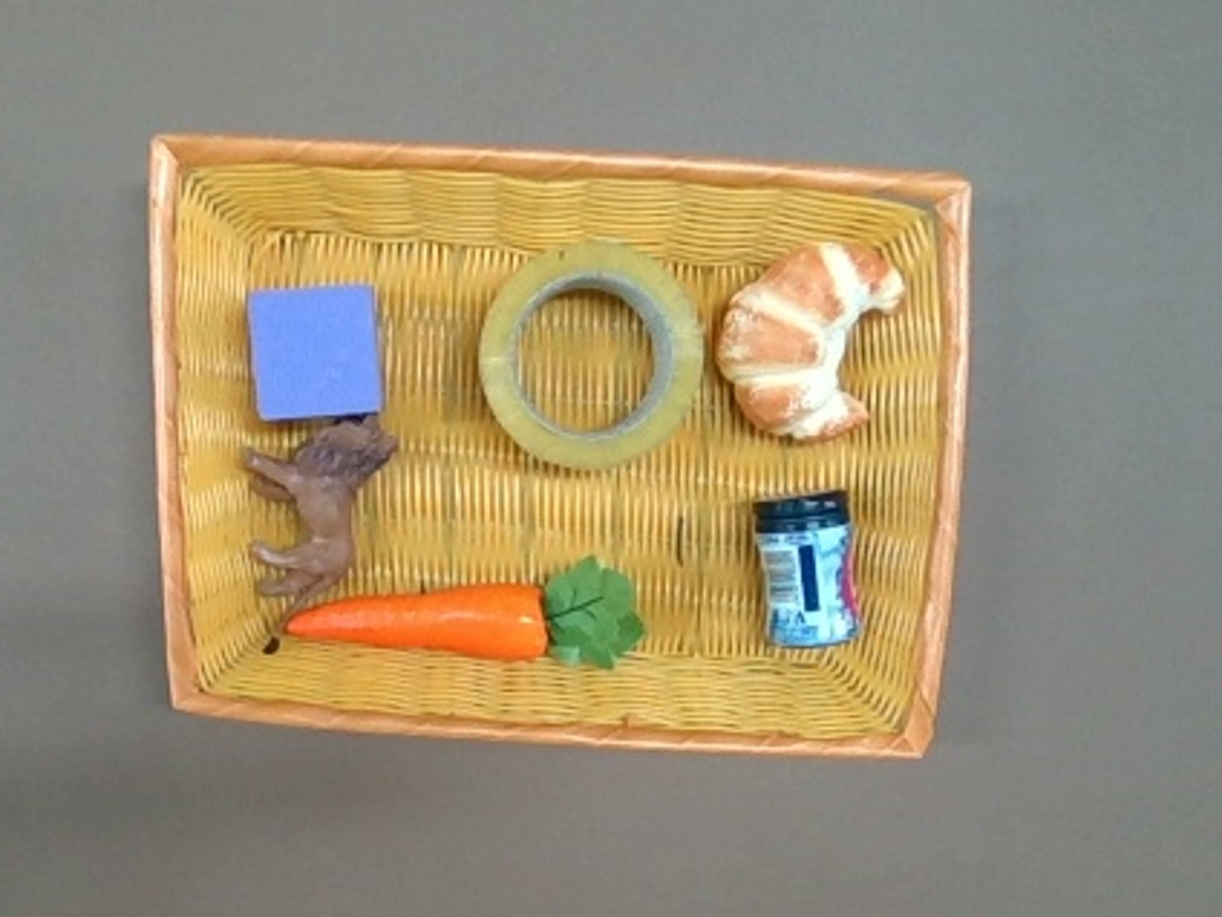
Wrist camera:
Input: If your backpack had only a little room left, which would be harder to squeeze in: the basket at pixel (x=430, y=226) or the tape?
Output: the basket
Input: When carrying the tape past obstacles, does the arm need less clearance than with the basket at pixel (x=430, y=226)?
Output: yes
